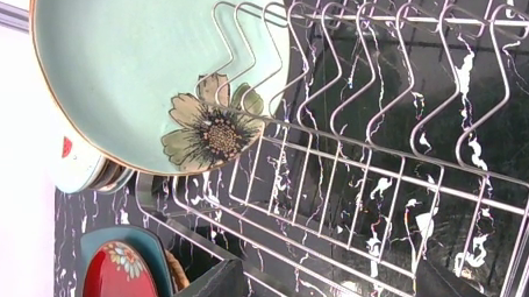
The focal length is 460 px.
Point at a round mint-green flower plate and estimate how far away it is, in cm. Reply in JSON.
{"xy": [141, 72], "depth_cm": 33.6}
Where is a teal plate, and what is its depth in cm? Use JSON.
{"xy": [141, 239], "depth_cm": 47.3}
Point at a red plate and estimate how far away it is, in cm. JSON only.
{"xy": [118, 285], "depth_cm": 51.3}
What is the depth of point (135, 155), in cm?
33.9
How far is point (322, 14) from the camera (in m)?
0.401
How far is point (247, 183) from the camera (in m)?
0.459
